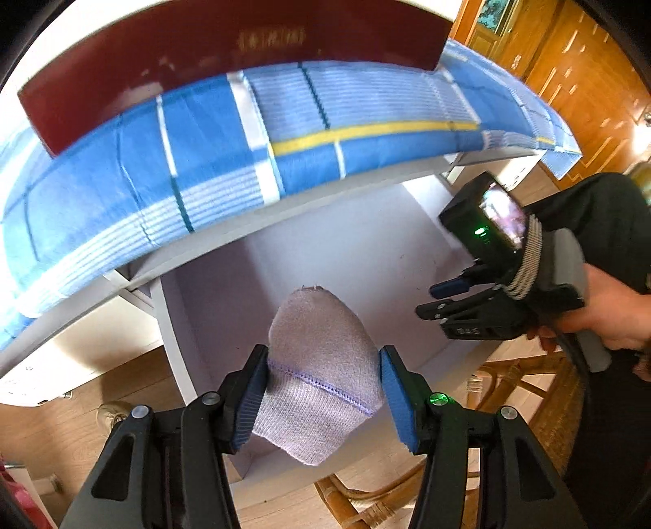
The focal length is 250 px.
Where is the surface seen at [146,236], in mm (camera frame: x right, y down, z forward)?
(-81, -22, 92)

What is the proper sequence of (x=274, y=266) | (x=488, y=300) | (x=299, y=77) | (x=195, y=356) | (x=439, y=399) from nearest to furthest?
(x=439, y=399) < (x=299, y=77) < (x=488, y=300) < (x=195, y=356) < (x=274, y=266)

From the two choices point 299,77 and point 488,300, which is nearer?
point 299,77

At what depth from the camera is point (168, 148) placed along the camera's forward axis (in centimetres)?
8.2

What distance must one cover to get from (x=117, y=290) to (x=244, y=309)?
16.1cm

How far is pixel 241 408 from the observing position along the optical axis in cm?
7.0

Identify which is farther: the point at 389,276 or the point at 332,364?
the point at 389,276

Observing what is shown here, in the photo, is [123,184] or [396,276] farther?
[396,276]

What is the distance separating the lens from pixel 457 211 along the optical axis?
0.12 metres

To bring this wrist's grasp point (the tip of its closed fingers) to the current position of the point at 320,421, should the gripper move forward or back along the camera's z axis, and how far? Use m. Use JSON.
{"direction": "back", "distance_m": 0.033}

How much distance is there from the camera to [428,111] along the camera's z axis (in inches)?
4.78

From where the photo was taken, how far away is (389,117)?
0.374ft

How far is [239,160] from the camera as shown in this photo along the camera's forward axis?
9.6 centimetres

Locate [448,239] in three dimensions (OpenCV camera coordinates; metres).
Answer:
(0.224, -0.079, 0.404)

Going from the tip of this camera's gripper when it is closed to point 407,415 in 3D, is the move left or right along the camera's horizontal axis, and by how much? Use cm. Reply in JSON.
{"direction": "right", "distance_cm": 2.7}

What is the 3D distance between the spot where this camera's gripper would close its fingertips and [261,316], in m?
0.19

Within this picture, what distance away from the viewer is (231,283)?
31.8cm

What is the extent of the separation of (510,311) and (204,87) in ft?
0.69

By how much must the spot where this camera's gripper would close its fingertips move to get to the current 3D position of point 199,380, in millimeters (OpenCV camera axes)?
(-125, 63, 87)

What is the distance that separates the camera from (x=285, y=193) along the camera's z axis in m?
0.11

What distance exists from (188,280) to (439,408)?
33.0 cm

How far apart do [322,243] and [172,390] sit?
0.40m

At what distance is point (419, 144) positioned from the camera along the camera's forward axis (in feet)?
0.41

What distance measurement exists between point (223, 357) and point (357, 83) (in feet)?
0.98

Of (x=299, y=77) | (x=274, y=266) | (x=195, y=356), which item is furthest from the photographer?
(x=274, y=266)

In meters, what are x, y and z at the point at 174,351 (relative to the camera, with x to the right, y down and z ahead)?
(-0.145, 0.067, 0.207)

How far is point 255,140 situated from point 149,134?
0.168 ft
